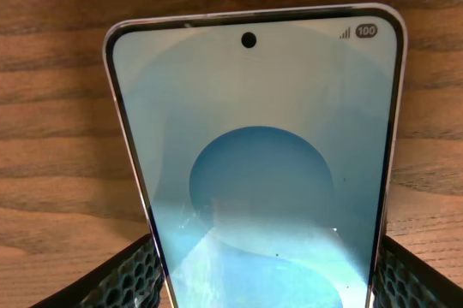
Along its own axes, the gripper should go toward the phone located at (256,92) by 0 cm to the left and 6 cm up.
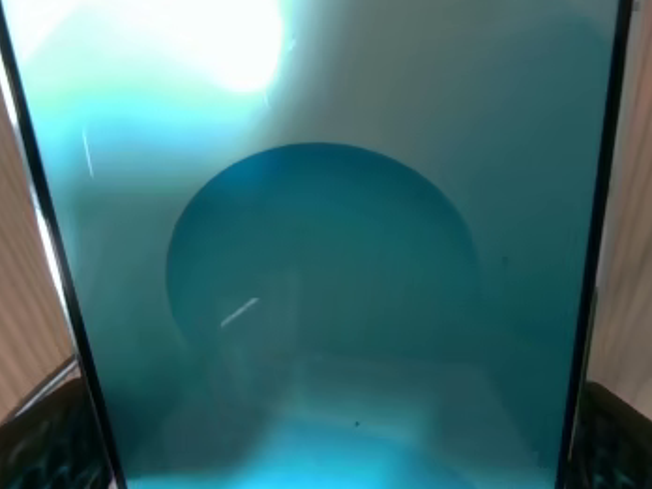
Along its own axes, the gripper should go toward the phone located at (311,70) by 0 cm to the left and 6 cm up.
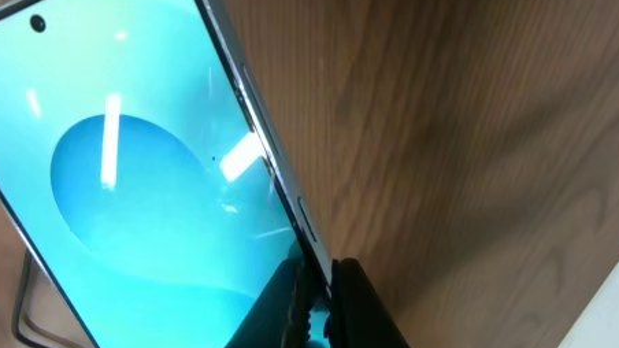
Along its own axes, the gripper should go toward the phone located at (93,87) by 4 cm to the left and 4 cm up.
